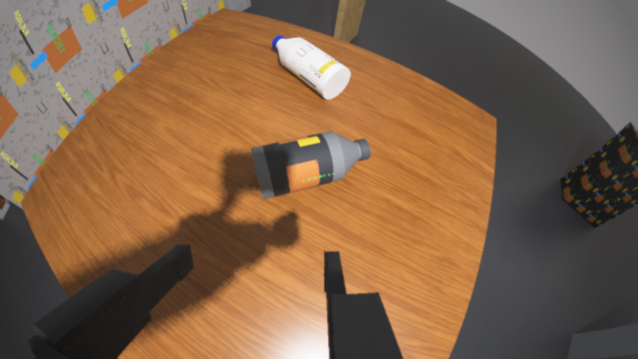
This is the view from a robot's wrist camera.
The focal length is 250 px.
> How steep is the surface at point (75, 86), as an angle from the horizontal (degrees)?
90
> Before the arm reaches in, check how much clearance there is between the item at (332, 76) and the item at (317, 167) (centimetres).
9.7
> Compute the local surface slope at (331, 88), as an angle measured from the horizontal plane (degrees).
90
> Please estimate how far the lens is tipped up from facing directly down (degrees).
28
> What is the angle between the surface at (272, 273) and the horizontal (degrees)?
0
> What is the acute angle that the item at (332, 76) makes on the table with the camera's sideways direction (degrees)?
48
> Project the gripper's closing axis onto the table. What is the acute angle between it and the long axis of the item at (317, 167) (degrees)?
18
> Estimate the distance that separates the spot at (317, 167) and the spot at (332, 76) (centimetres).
17.6
